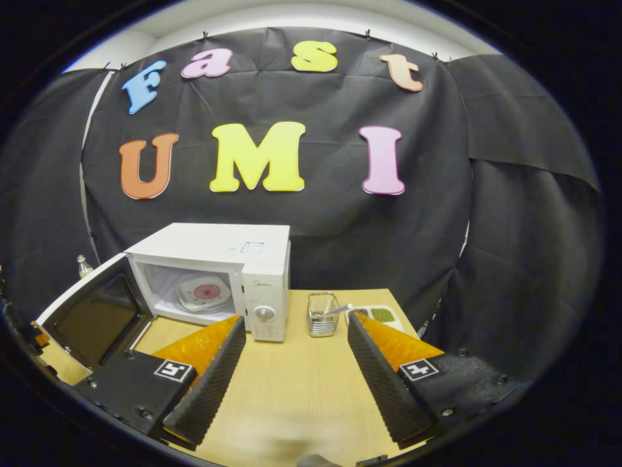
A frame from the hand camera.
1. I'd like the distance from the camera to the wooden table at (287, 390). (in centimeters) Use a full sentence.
From the lens, the wooden table at (287, 390) is about 32 cm away.
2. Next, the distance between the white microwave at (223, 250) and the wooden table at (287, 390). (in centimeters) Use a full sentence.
The estimated distance from the wooden table at (287, 390) to the white microwave at (223, 250) is 40 cm.
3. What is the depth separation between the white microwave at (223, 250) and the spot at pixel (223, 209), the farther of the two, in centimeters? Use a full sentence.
In this image, the spot at pixel (223, 209) is behind the white microwave at (223, 250) by roughly 27 cm.
